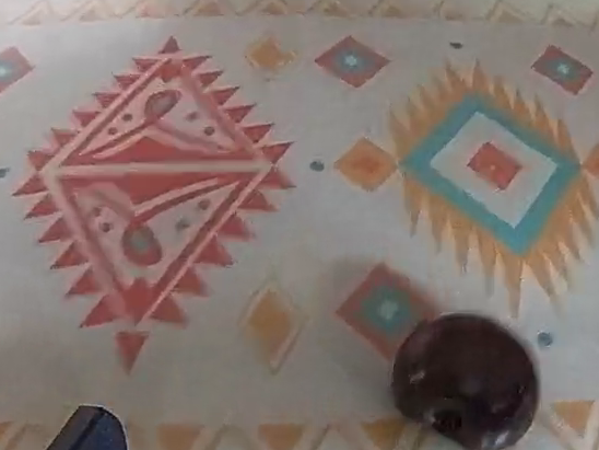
Q: Does the dark round fruit at [464, 382] have a width above 0.07 metres? Return JSON.
A: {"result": false}
Q: Does the dark round fruit at [464, 382] have to shift right or left so it's in the horizontal middle of the photo? Return JSON.
A: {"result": "left"}
